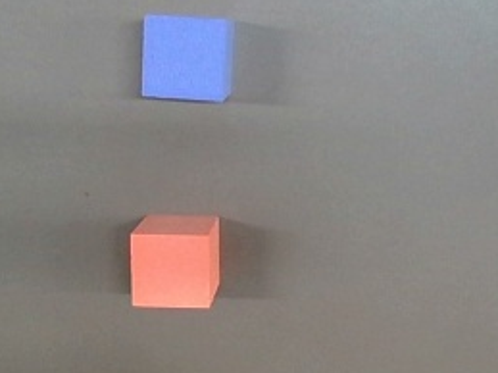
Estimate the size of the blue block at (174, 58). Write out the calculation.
Real span ~ 6.5 cm
Edge pixels: (142, 57), (230, 60)
Apparent span = sqrt((230 - 142)**2 + (60 - 57)**2) = 88 px
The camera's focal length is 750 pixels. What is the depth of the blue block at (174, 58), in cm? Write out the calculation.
Depth = focal length * real span / apparent span = 750 * 6.5 / 88 = 55.4 cm
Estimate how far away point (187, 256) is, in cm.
58.0
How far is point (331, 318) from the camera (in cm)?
65.6
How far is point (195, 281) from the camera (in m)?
0.58
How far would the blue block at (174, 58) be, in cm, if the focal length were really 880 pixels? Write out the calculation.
Depth = focal length * real span / apparent span = 880 * 6.5 / 88 = 65.0 cm
